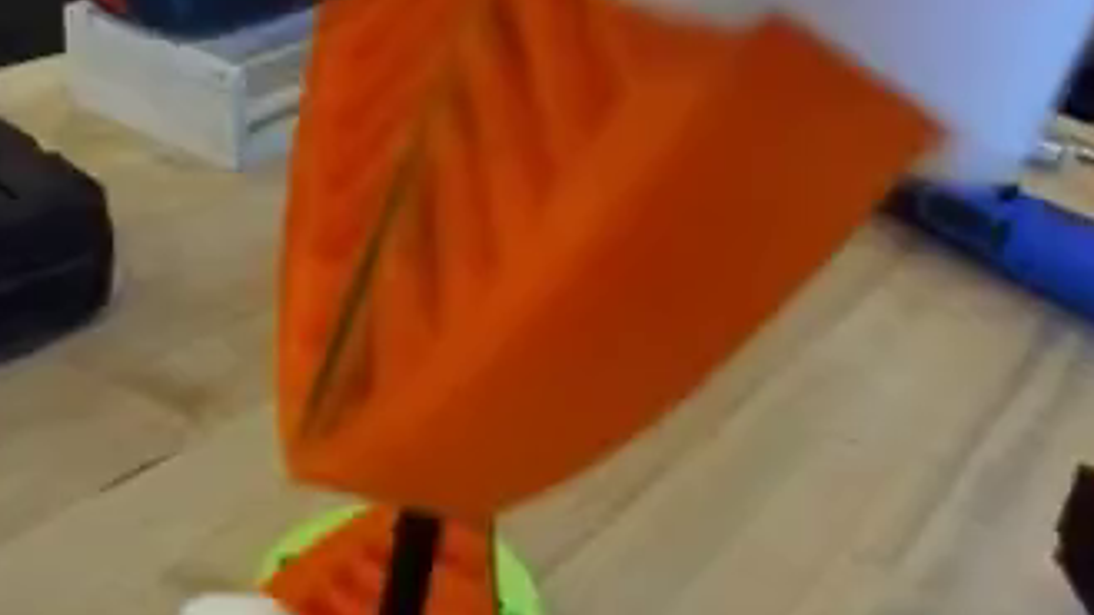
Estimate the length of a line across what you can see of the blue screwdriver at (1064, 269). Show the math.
True span ≈ 4.5 cm
Edge pixels: (1053, 299), (1086, 216)
Span in the image = √((1086 − 1053)² + (299 − 216)²) = 89 px
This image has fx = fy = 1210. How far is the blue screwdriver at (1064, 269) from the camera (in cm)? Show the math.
Distance from the camera = focal length × true span ÷ span in the image = 1210 × 4.5 ÷ 89 = 61.2 cm
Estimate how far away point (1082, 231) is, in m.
0.614
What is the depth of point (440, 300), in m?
0.118
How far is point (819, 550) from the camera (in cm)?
44.7
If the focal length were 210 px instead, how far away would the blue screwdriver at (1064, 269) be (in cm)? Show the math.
Distance from the camera = focal length × true span ÷ span in the image = 210 × 4.5 ÷ 89 = 10.6 cm
